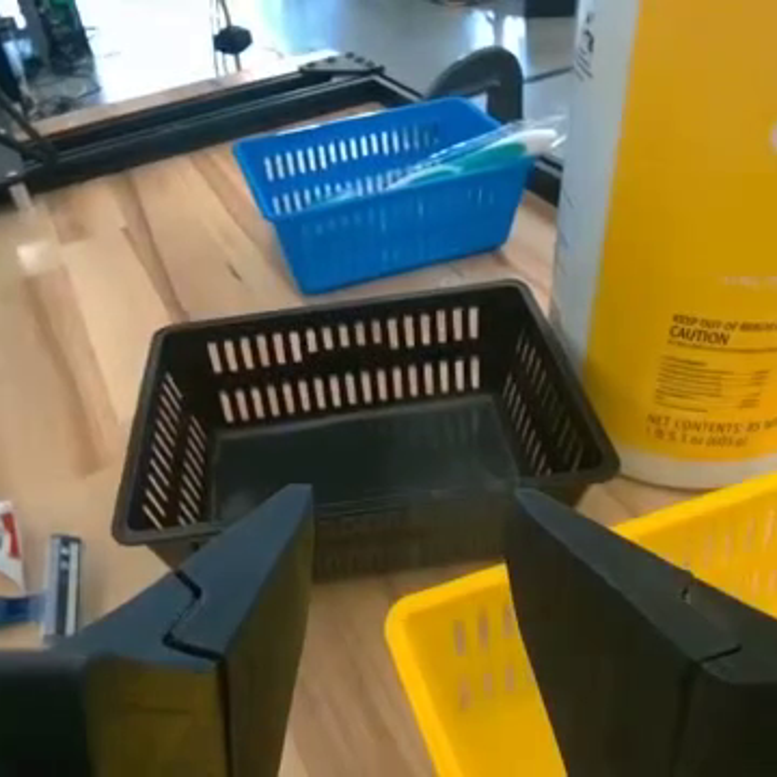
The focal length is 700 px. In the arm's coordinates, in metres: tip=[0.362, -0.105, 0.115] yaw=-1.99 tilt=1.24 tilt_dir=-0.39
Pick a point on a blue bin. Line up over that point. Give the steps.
Blue bin: pixel (378, 234)
Spot straight below the gripper: (439, 725)
Gap right in the image ≈ -0.009 m
Gap up in the image ≈ 0.276 m
Image right, in the arm's axes = (cos(yaw), sin(yaw)) = (cos(-1.99), sin(-1.99)) = (-0.407, -0.913)
Image up, in the arm's axes = (-sin(yaw), cos(yaw)) = (0.913, -0.407)
Move = gap right × image right + gap up × image up = -0.009 × (-0.407, -0.913) + 0.276 × (0.913, -0.407) = (0.256, -0.104) m
Target = tip + move = (0.362, -0.105) + (0.256, -0.104) = (0.618, -0.209) m
Distance to move = √(0.256² + (-0.104)²) = 0.276 m
Lined up already (within 0.02 m)? 0.276 ≥ 0.02, so no
